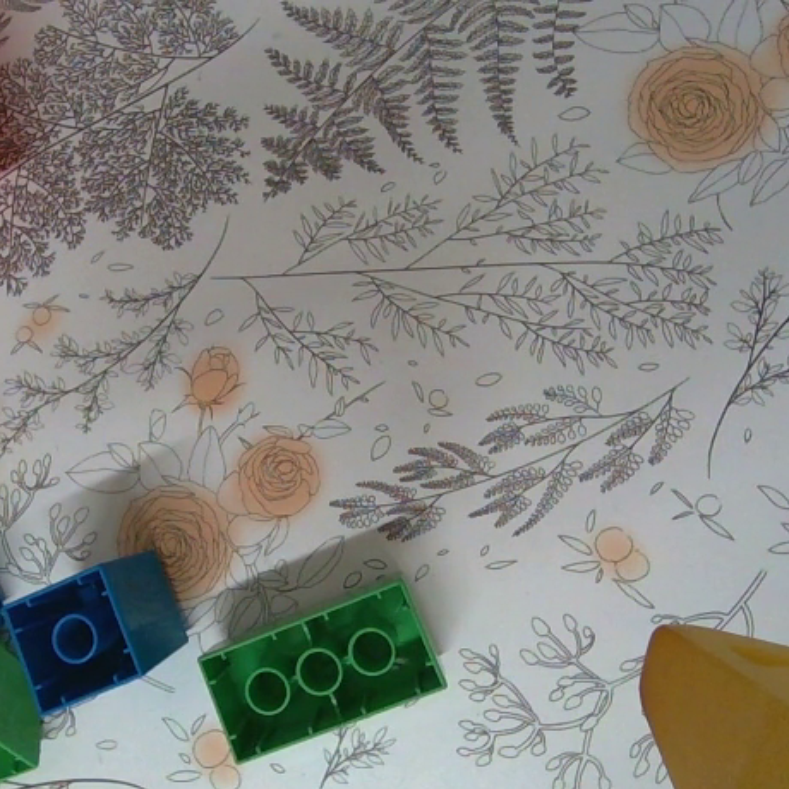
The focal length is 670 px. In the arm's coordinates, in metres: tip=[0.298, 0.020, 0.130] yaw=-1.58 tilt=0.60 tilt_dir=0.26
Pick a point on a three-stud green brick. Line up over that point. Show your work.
Three-stud green brick: at (307, 676)
Going straight down, the gripper lands at: (373, 581)
Offset right in the picture ≈ -0.019 m
Offset up in the picture ≈ -0.026 m
Picture right, in the arm's axes = (cos(yaw), sin(yaw)) = (cos(-1.58), sin(-1.58)) = (-0.009, -1.000)
Picture up, in the arm's axes = (-sin(yaw), cos(yaw)) = (1.000, -0.009)
Move = offset right × picture right + offset up × picture up = -0.019 × (-0.009, -1.000) + (-0.026) × (1.000, -0.009) = (-0.026, 0.019) m
New position = tip + move = (0.298, 0.020) + (-0.026, 0.019) = (0.272, 0.039) m
Distance to move = √((-0.026)² + 0.019²) = 0.032 m
Lined up already (within 0.02 m)? 0.032 ≥ 0.02, so no
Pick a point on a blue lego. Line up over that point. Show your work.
Blue lego: at (90, 633)
Going straight down, the gripper lands at: (373, 581)
Offset right in the picture ≈ -0.079 m
Offset up in the picture ≈ -0.013 m
Picture right, in the arm's axes = (cos(yaw), sin(yaw)) = (cos(-1.58), sin(-1.58)) = (-0.009, -1.000)
Picture up, in the arm's axes = (-sin(yaw), cos(yaw)) = (1.000, -0.009)
Move = offset right × picture right + offset up × picture up = -0.079 × (-0.009, -1.000) + (-0.013) × (1.000, -0.009) = (-0.012, 0.079) m
New position = tip + move = (0.298, 0.020) + (-0.012, 0.079) = (0.286, 0.099) m
Distance to move = √((-0.012)² + 0.079²) = 0.080 m
Lined up already (within 0.02 m)? 0.080 ≥ 0.02, so no
